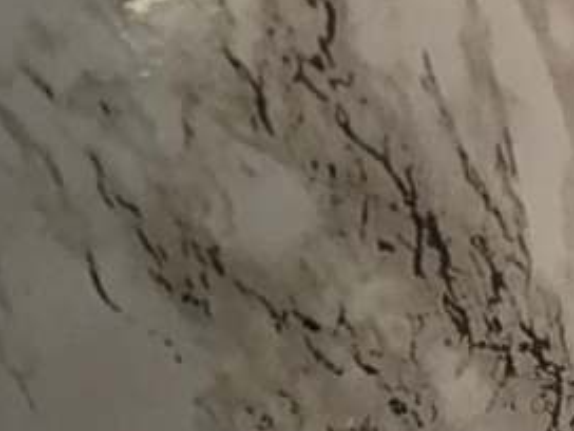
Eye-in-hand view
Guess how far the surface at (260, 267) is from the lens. About 0.085 meters
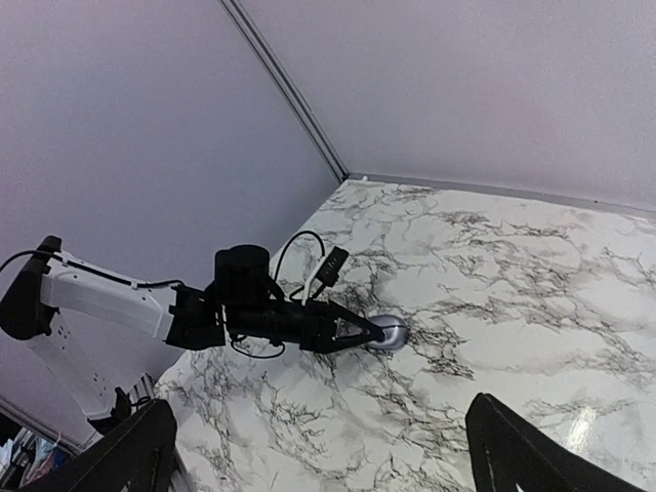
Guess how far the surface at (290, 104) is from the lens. About 0.848 meters
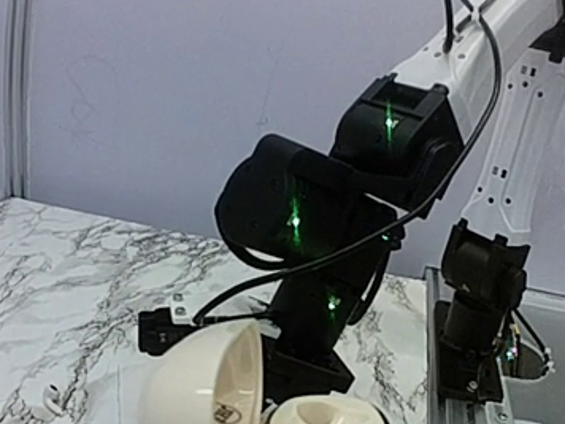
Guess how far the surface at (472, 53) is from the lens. About 0.360 meters
